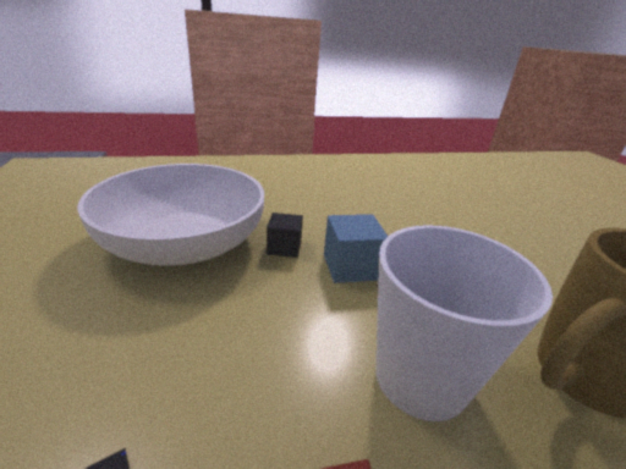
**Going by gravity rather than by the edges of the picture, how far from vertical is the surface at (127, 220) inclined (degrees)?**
54 degrees.

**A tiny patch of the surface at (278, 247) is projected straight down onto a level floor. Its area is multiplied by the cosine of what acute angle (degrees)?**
90 degrees.

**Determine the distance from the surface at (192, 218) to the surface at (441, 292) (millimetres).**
266 mm.

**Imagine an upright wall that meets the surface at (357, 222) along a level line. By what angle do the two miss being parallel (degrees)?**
90 degrees.

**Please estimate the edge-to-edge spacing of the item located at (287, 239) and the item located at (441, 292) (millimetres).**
121 mm.

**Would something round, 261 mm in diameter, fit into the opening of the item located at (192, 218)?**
No.

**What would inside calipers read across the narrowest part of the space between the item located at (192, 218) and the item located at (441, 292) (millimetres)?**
132 mm.

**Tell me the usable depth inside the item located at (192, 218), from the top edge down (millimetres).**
45 mm.

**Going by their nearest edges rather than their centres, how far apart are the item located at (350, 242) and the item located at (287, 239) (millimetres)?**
24 mm.

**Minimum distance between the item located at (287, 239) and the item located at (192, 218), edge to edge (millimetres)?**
8 mm.

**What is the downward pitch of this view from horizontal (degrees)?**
31 degrees.

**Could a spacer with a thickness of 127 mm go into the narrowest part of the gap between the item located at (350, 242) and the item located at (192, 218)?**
No.

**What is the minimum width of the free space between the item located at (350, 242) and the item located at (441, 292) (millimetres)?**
65 mm.

